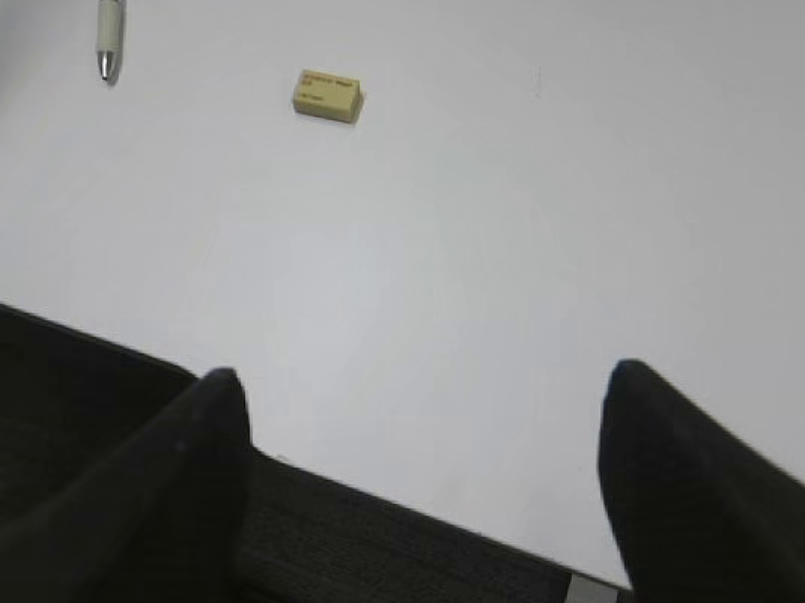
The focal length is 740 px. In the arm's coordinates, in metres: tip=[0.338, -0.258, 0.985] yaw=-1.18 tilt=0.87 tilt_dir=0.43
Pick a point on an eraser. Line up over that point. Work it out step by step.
Eraser: pixel (324, 95)
Where the gripper would land: (450, 593)
Offset right in the picture ≈ -0.056 m
Offset up in the picture ≈ 0.216 m
Picture right, in the arm's axes = (cos(yaw), sin(yaw)) = (cos(-1.18), sin(-1.18)) = (0.381, -0.925)
Picture up, in the arm's axes = (-sin(yaw), cos(yaw)) = (0.925, 0.381)
Move = offset right * picture right + offset up * picture up = -0.056 * (0.381, -0.925) + 0.216 * (0.925, 0.381) = (0.178, 0.134) m
New position = tip + move = (0.338, -0.258) + (0.178, 0.134) = (0.516, -0.124) m
Distance to move = sqrt(0.178^2 + 0.134^2) = 0.223 m
Lined up before moving (within 0.02 m)? 0.223 >= 0.02, so no
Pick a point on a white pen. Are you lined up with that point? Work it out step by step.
White pen: pixel (107, 27)
Where the gripper would land: (450, 593)
Offset right in the picture ≈ -0.176 m
Offset up in the picture ≈ 0.265 m
Picture right, in the arm's axes = (cos(yaw), sin(yaw)) = (cos(-1.18), sin(-1.18)) = (0.381, -0.925)
Picture up, in the arm's axes = (-sin(yaw), cos(yaw)) = (0.925, 0.381)
Move = offset right * picture right + offset up * picture up = -0.176 * (0.381, -0.925) + 0.265 * (0.925, 0.381) = (0.178, 0.264) m
New position = tip + move = (0.338, -0.258) + (0.178, 0.264) = (0.516, 0.006) m
Distance to move = sqrt(0.178^2 + 0.264^2) = 0.318 m
Lined up (within 0.02 m)? 0.318 >= 0.02, so no
